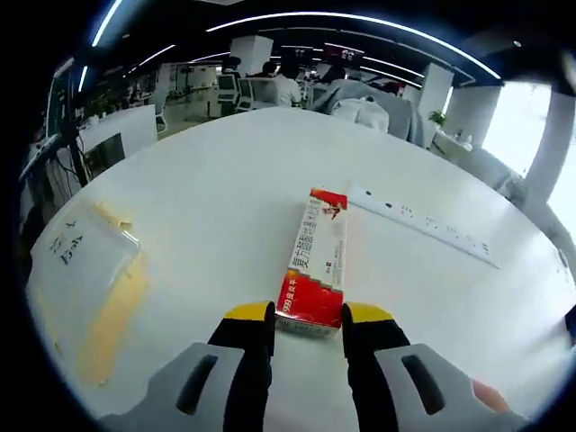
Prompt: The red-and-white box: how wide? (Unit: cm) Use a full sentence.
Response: The real-world width of the red-and-white box is close to 3.7 cm.

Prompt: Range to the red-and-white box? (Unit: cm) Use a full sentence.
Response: From where the picture was taken, the red-and-white box is about 10.8 cm away.

